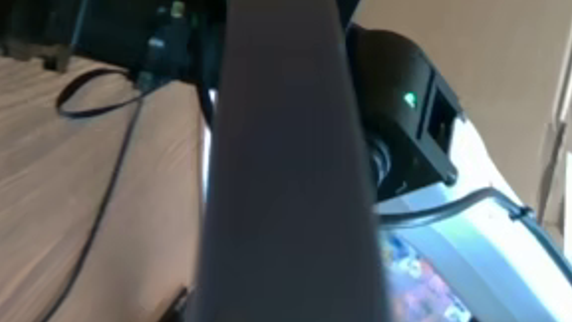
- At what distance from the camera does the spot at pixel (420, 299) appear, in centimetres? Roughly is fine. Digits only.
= 113
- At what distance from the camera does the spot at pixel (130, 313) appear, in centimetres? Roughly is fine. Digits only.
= 66
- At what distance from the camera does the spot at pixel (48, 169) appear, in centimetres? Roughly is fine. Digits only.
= 47
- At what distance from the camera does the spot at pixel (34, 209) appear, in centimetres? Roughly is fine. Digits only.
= 46
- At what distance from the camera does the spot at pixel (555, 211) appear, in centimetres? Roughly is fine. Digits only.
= 105
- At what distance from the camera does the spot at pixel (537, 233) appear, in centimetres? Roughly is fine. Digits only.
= 37
